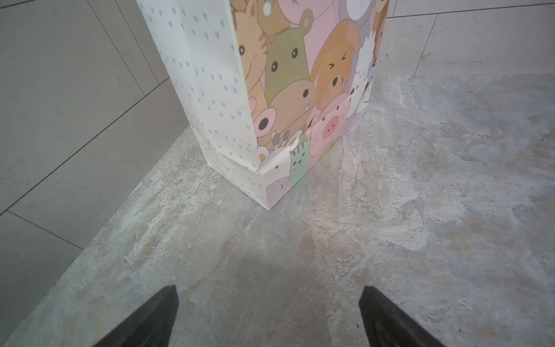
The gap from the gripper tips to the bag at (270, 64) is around 119 mm.
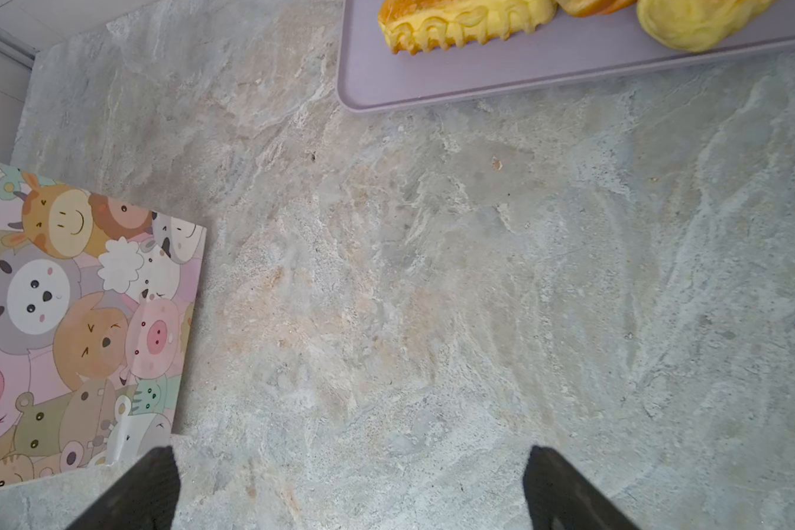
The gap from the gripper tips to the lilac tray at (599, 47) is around 350 mm.
